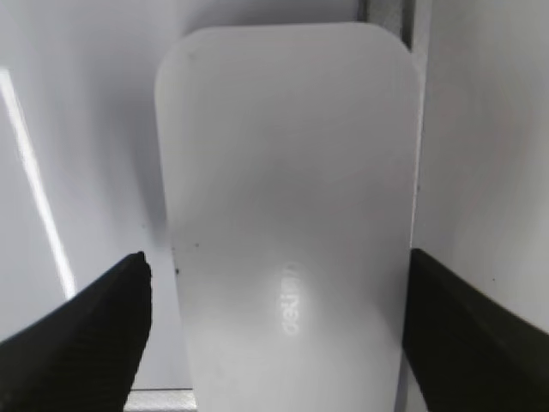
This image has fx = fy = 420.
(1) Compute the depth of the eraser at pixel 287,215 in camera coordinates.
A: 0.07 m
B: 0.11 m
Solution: B: 0.11 m
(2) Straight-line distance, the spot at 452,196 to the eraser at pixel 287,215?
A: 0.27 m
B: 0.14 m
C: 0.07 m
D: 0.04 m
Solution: C: 0.07 m
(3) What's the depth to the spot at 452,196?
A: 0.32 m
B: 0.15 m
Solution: B: 0.15 m
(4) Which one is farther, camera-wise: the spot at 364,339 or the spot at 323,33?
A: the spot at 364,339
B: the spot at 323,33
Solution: A: the spot at 364,339
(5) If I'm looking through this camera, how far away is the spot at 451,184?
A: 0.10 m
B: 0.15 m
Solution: B: 0.15 m
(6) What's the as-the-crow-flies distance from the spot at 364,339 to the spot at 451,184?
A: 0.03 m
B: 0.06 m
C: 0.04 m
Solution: B: 0.06 m
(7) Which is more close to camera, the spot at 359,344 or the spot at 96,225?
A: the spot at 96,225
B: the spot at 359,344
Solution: B: the spot at 359,344
